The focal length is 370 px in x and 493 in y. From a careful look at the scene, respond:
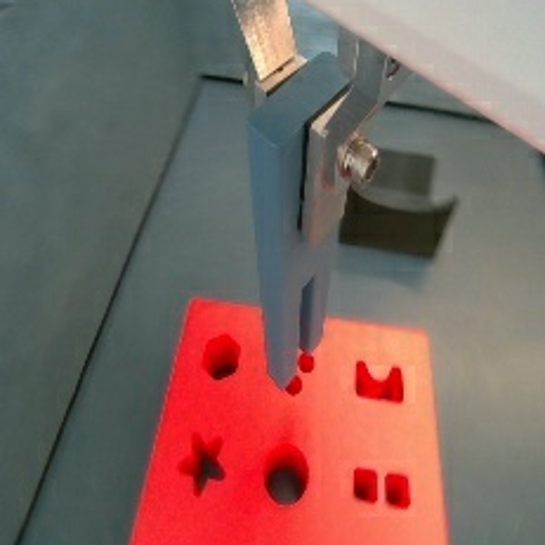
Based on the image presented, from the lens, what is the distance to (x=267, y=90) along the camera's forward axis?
0.124m

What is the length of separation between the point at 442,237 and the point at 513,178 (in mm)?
184

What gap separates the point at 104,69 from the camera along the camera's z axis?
17.72 inches

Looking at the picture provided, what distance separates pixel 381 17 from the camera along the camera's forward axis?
76 mm

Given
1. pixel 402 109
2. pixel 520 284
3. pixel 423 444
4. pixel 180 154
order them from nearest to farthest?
1. pixel 423 444
2. pixel 520 284
3. pixel 180 154
4. pixel 402 109

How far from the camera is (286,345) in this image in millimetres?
196

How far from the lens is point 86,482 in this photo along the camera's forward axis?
13.11 inches

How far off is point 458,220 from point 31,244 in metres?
0.495

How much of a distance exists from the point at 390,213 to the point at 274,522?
0.273 metres

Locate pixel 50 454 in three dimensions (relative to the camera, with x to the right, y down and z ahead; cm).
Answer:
(-20.7, 12.8, 34.4)

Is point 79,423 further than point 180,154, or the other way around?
point 180,154

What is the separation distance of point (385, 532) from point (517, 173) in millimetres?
444

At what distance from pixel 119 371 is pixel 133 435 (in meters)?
0.056

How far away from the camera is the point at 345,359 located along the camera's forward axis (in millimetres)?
335

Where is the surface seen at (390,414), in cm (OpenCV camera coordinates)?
(10.0, 9.0, 31.2)

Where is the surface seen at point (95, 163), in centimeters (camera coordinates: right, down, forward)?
(-20.5, -9.4, 42.8)

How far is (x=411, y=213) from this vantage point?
412mm

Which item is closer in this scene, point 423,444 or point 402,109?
point 423,444

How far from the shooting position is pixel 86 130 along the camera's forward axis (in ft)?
1.383

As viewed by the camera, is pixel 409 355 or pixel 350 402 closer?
pixel 350 402

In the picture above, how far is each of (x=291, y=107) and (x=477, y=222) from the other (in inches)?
17.56

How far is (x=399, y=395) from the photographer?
32.9cm

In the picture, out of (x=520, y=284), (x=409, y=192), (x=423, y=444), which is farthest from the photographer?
(x=409, y=192)
